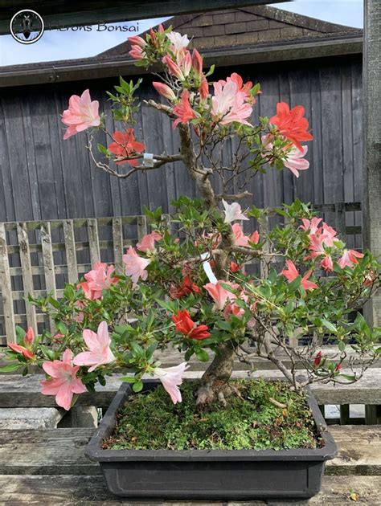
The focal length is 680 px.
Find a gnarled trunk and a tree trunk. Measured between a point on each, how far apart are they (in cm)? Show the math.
Gnarled trunk: pixel (217, 376), depth ≈ 115.4 cm
Tree trunk: pixel (223, 262), depth ≈ 112.4 cm
Offset across the image ≈ 19.4 cm
Depth offset = 115.4 − 112.4 = 3.0 cm
Total distance = √(offset across the image² + depth offset²) = √(19.4² + 3.0²) = 19.6 cm
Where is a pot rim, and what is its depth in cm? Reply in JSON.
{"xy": [202, 455], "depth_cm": 99.2}
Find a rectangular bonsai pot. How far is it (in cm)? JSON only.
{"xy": [208, 467], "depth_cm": 100.7}
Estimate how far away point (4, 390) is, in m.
1.501
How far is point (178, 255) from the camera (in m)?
1.092
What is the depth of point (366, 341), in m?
1.048
